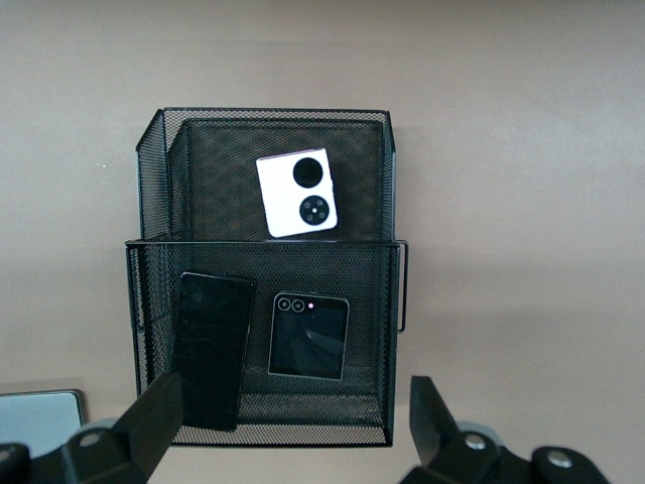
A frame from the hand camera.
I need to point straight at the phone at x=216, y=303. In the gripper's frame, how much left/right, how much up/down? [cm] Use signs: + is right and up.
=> (-9.1, -2.1)
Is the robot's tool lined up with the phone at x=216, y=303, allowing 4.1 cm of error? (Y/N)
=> N
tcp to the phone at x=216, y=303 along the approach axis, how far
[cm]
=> 20.9
